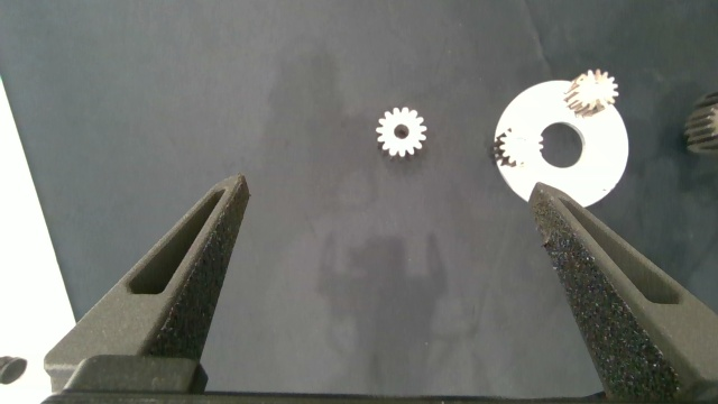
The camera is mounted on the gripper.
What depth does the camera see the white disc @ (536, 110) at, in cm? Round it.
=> About 40cm.
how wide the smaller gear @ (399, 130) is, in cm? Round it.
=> 5cm wide.
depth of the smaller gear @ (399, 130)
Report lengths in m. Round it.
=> Depth: 0.39m.
